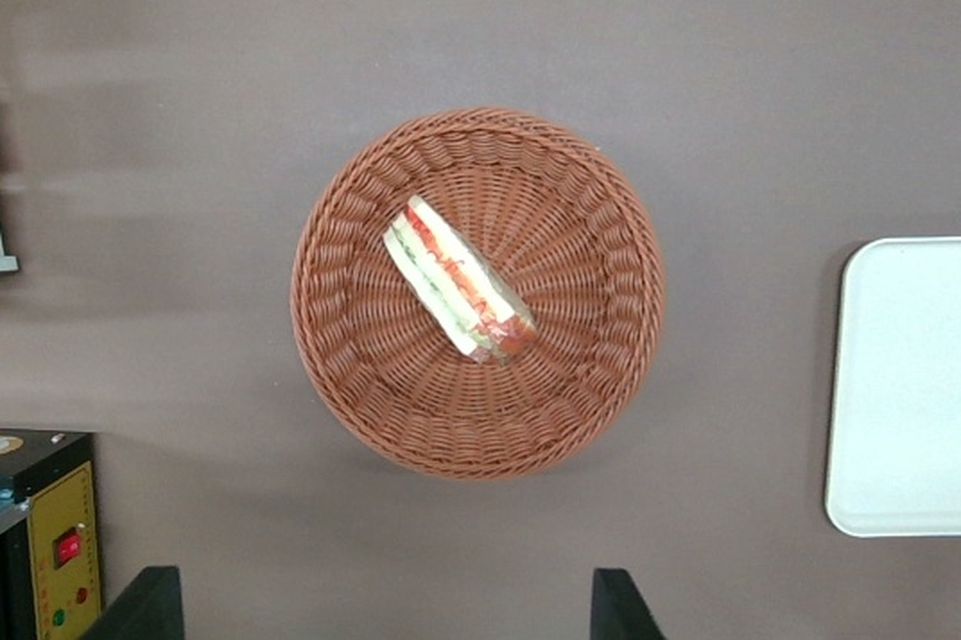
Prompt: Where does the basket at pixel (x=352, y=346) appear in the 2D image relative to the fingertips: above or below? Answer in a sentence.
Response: In the 2D image, the basket at pixel (x=352, y=346) is above the fingertips.

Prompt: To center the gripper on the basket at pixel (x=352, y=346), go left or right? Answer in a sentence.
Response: The basket at pixel (x=352, y=346) lies to the gripper's left.

